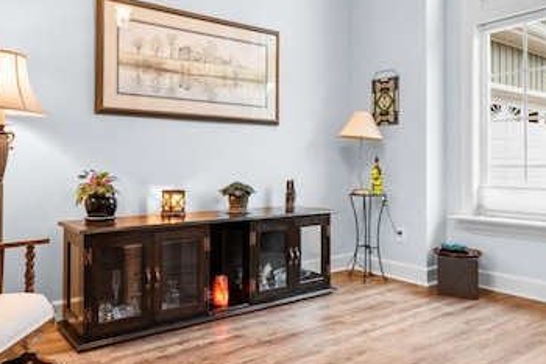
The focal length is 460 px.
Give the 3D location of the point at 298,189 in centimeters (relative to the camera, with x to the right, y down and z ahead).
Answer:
(22, 7, 425)

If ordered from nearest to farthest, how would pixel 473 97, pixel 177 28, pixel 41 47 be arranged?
pixel 41 47, pixel 177 28, pixel 473 97

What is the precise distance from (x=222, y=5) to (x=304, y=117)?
1.25m

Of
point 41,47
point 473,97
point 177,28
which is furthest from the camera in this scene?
point 473,97

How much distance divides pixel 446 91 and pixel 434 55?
0.34 m

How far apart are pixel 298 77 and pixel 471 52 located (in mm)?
1479

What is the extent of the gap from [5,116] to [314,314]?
235cm

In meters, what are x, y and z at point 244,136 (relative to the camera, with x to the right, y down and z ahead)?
(-0.25, -0.38, 3.85)

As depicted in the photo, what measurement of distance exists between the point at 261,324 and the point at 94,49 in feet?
7.03

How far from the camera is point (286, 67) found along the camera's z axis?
413 cm

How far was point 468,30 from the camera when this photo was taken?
4.04 metres

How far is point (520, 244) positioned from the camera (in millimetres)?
3821

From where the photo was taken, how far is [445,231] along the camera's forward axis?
4.25 metres

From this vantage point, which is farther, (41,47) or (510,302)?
(510,302)

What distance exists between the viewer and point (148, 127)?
3.30 metres

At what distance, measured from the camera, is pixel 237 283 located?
11.1 feet

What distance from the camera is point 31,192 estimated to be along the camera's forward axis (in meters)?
2.83

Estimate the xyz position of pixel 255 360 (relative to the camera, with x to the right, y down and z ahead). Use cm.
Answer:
(-10, 93, 246)

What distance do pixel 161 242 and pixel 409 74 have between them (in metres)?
2.68

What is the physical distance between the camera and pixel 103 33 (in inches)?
119

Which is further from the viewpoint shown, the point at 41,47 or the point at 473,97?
the point at 473,97

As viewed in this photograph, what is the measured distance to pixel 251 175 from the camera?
3.92 m

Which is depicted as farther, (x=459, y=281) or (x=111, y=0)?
(x=459, y=281)
